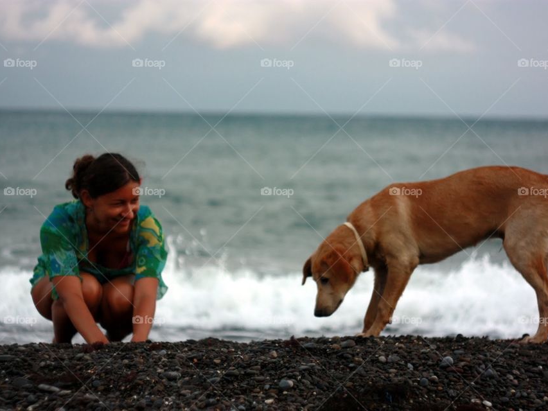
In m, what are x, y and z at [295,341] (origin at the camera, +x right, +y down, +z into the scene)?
(0.15, 0.97, 4.78)

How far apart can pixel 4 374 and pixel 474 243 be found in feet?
13.6

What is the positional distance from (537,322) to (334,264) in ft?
7.55

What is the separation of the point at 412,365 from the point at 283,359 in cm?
83

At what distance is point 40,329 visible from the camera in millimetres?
8281

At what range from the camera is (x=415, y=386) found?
13.1 feet

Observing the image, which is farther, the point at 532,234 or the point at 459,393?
the point at 532,234

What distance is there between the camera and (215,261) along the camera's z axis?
39.0 feet

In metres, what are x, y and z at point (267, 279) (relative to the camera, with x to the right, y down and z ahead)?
(-0.11, 1.20, 10.91)

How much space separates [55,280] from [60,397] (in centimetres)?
159

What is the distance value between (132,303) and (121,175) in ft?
3.62

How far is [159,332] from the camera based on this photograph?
7.99 metres

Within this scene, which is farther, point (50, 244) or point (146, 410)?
point (50, 244)

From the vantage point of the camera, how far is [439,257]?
623 centimetres

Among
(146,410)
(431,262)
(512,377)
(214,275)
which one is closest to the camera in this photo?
(146,410)

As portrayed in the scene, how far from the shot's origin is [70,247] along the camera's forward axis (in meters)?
5.18

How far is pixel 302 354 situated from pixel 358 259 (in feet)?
5.29

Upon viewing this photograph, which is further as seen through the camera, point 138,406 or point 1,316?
point 1,316

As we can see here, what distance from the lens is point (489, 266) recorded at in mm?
11153

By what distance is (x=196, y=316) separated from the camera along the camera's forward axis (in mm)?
8940

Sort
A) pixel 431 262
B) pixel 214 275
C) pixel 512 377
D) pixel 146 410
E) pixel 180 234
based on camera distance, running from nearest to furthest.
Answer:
pixel 146 410 → pixel 512 377 → pixel 431 262 → pixel 214 275 → pixel 180 234

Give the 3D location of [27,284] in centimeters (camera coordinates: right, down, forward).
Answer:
(-383, 122, 1033)

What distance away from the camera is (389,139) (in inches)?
1114
